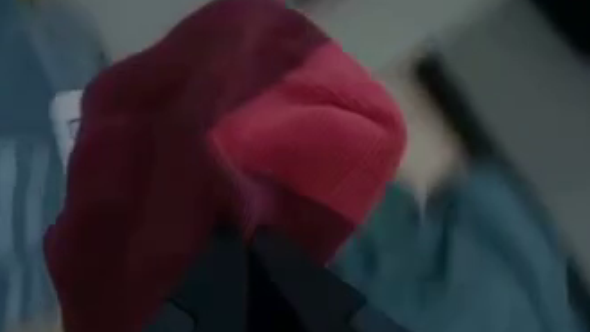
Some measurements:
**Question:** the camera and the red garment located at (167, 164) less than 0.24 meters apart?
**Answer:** Yep

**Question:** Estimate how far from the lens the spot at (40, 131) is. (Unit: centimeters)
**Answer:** About 28.6 centimeters

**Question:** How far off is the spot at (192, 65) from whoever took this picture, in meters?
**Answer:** About 0.123 meters

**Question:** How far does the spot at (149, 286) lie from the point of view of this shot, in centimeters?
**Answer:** About 10.8 centimeters

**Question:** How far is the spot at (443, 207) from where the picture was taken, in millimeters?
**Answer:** About 409 millimeters

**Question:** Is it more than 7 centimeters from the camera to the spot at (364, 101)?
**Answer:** Yep

